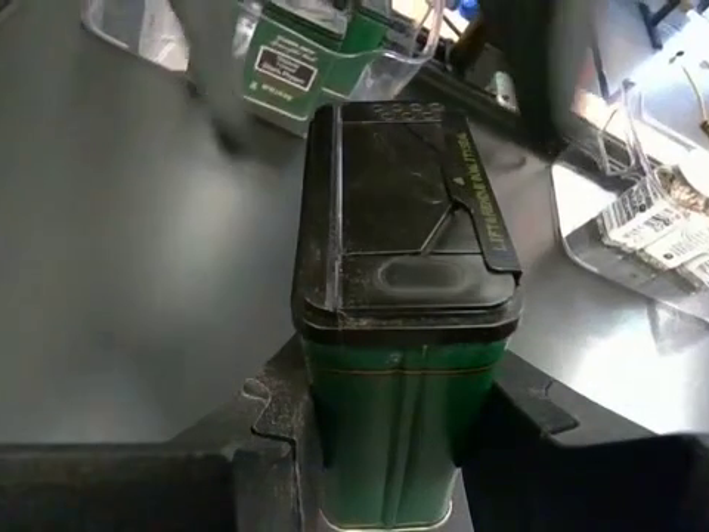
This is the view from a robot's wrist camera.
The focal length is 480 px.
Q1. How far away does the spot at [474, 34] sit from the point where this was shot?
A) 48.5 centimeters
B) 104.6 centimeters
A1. A)

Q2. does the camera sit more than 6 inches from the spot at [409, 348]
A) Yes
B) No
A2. B)

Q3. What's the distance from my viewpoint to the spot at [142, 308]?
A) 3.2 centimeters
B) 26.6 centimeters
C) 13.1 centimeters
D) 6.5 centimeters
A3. B)

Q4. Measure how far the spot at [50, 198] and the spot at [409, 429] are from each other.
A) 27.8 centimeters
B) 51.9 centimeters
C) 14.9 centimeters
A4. A)

